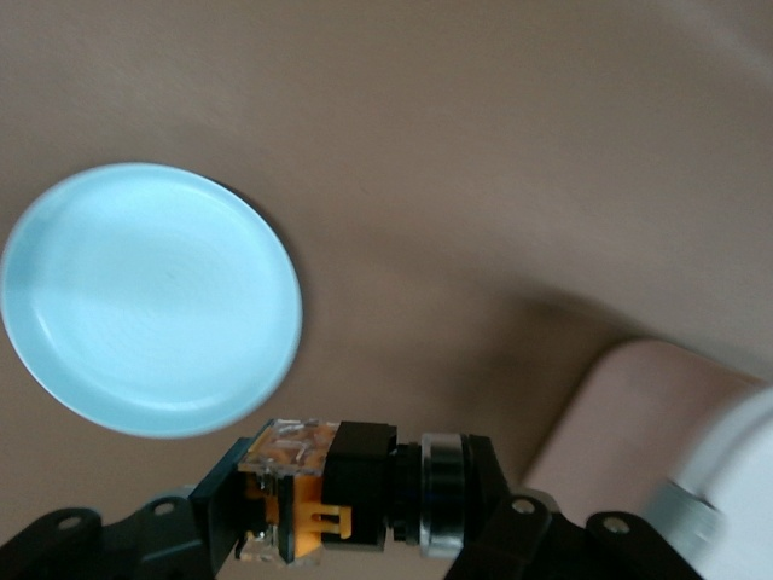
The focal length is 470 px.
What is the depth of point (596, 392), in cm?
36.1
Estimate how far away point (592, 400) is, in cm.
36.0
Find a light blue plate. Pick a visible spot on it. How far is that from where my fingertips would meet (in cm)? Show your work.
Where the fingertips would meet: pixel (361, 472), depth ~ 16.4 cm
Light blue plate: pixel (151, 293), depth ~ 31.8 cm
Ahead = object depth - fingertip depth = 31.8 - 16.4 = 15.4 cm
Right of the fingertips ~ -15.3 cm
Down from the fingertips ~ -6.4 cm
Total distance = sqrt(ahead**2 + right**2 + down**2) = sqrt(15.4**2 + (-15.3)**2 + (-6.4)**2) = 22.6 cm
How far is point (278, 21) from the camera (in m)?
0.291
